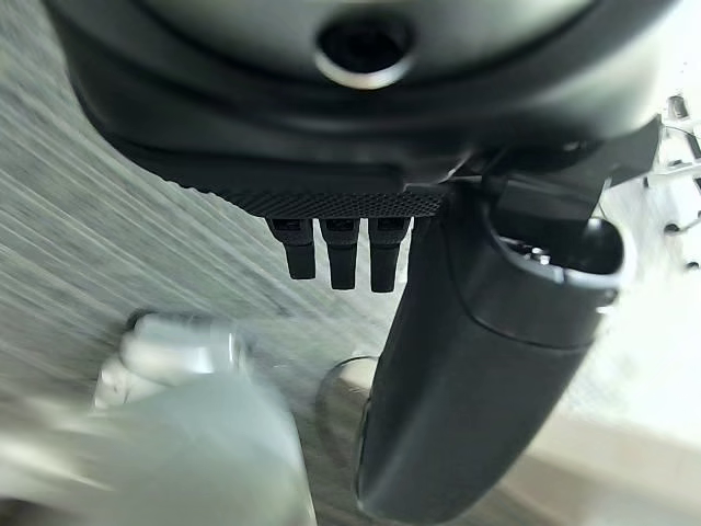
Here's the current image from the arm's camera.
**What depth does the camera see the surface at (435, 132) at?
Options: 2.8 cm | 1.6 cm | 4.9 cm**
4.9 cm

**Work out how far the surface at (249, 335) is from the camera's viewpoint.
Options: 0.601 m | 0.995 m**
0.601 m

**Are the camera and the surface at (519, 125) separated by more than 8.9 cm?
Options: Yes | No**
No

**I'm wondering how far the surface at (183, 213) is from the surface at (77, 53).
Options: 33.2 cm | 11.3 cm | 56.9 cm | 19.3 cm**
56.9 cm

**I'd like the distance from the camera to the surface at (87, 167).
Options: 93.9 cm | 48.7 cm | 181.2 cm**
48.7 cm

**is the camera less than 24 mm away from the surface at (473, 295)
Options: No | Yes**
No

